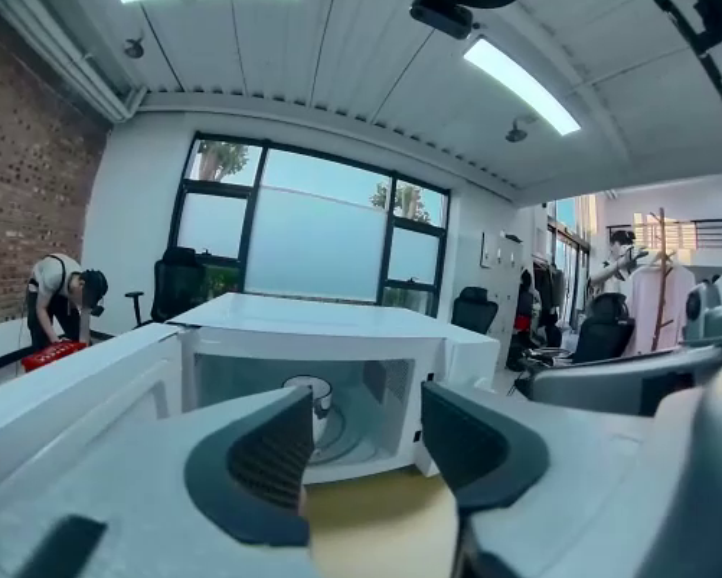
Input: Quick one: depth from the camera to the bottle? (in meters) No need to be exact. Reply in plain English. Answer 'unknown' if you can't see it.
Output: unknown
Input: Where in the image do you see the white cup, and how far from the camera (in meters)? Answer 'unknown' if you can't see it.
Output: <323, 399>, 0.3 metres
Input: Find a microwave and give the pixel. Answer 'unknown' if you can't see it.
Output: <329, 333>
